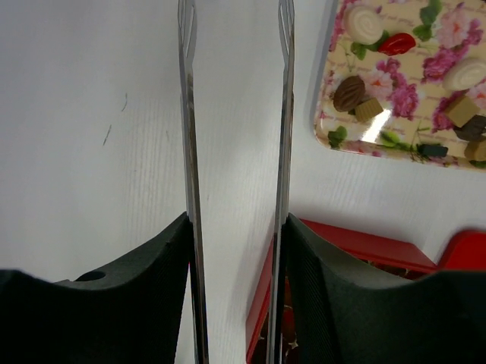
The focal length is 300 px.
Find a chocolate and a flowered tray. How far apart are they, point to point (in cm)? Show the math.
Chocolate: at (350, 92), depth ≈ 28.4 cm
Flowered tray: at (446, 28), depth ≈ 27.8 cm
Gap across the image ≈ 10.7 cm
Depth gap = 28.4 - 27.8 = 0.6 cm
Distance = √(gap across the image² + depth gap²) = √(10.7² + 0.6²) = 10.7 cm
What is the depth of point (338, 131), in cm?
31.2
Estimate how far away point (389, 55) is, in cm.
28.5
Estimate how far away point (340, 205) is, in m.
0.341
